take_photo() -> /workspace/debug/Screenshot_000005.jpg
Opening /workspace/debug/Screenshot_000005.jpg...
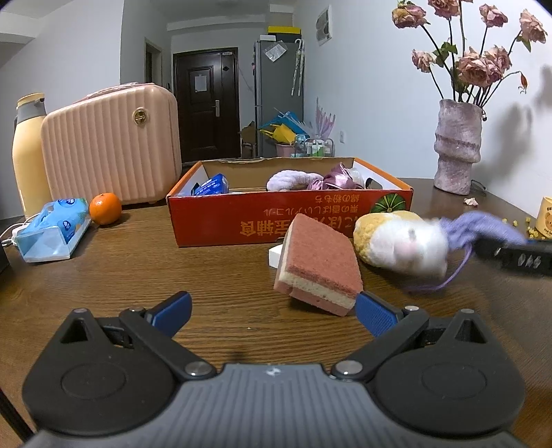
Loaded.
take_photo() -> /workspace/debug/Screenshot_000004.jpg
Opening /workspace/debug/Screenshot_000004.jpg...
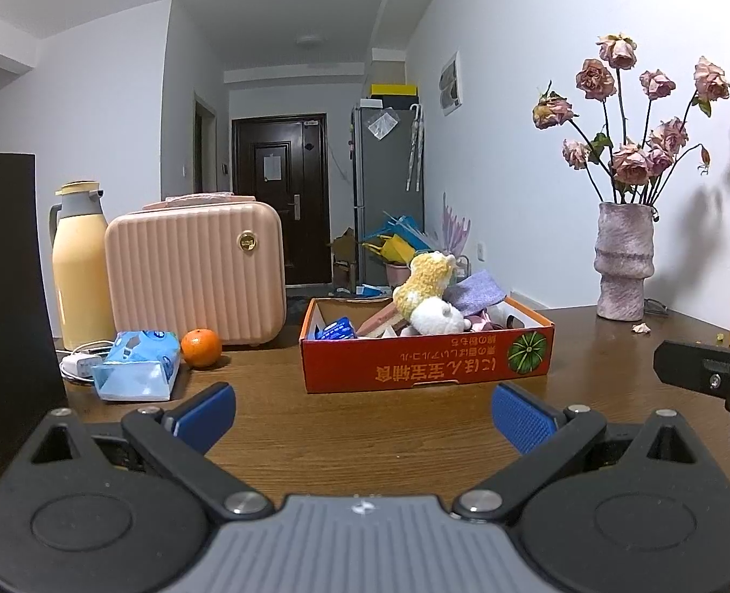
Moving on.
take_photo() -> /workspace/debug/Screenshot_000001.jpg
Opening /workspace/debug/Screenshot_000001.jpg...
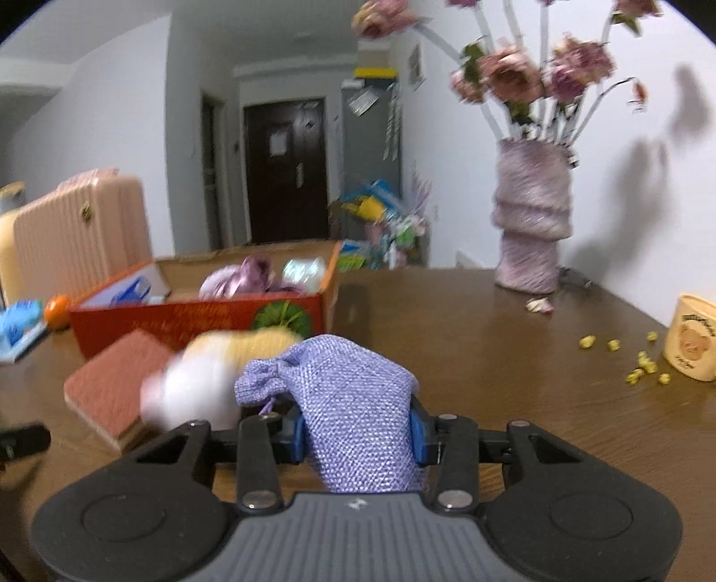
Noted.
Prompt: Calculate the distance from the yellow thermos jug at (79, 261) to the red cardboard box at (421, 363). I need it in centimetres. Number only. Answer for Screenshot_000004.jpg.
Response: 58.9

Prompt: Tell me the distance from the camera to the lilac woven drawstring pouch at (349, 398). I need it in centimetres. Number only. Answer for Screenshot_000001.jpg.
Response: 11.8

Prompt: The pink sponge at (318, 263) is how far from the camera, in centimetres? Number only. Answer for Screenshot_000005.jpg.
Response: 20.6

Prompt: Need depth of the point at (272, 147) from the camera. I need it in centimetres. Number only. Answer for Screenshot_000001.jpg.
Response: 411.1

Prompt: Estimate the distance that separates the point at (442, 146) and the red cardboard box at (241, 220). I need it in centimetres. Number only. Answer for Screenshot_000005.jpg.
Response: 55.1

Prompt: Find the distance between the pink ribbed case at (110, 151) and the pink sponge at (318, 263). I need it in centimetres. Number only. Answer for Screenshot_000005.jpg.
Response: 43.2

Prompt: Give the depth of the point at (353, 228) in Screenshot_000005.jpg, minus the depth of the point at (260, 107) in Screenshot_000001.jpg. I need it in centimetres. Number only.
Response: -348.4

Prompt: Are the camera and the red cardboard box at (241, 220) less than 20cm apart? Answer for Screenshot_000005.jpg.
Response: No.

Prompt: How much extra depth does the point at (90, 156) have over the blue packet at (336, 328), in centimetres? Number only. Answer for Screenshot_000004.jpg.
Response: 182.3

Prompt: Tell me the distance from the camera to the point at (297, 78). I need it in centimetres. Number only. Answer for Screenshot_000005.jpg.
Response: 263.8

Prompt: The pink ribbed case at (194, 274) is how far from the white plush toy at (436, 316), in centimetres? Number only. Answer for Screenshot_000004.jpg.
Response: 37.8

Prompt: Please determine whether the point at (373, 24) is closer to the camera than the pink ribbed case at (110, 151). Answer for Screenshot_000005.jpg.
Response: No.

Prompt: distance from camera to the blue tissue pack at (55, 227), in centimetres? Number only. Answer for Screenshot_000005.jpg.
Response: 26.6

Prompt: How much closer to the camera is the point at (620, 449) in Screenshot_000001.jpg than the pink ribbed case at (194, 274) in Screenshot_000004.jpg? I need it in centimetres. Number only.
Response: 42.1

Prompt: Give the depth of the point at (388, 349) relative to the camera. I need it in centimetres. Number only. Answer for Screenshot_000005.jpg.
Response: 6.7

